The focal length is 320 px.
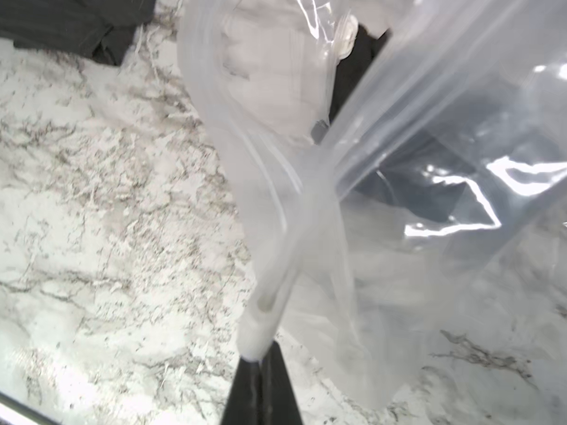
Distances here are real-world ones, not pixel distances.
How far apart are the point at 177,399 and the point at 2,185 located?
10.95 inches

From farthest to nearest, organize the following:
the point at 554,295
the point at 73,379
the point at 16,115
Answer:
the point at 554,295 > the point at 16,115 > the point at 73,379

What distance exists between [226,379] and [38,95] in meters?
0.367

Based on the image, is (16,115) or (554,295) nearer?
(16,115)

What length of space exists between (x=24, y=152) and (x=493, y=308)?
54.8 centimetres

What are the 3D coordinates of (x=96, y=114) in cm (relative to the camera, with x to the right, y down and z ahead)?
(-22.4, -11.0, 35.4)

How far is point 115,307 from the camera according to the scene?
312mm

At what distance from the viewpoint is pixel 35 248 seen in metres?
0.311

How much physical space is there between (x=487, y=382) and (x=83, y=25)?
588 millimetres

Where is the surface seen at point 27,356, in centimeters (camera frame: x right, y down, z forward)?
(-23.8, 12.4, 28.9)

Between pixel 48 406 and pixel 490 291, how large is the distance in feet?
1.512

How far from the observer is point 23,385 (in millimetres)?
284

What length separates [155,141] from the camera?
35.9 cm

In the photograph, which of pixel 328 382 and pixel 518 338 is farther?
pixel 518 338

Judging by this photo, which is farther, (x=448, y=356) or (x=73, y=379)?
(x=448, y=356)

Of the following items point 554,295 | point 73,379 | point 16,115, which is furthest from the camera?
point 554,295

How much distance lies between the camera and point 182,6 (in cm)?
40.7

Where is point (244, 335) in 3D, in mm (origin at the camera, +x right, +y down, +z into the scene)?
(-13, 37, 106)

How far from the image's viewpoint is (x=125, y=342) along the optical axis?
306mm

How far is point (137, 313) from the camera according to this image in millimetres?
314

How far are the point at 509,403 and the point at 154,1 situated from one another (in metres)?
0.604

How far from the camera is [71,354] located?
0.296 metres

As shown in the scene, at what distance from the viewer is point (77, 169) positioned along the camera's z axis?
1.100 feet
